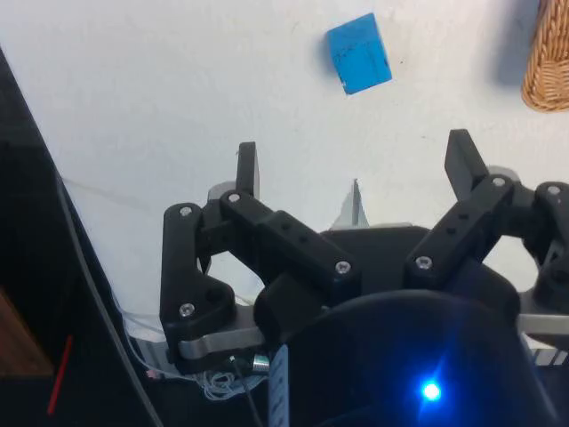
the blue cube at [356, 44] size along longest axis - 6.8 cm
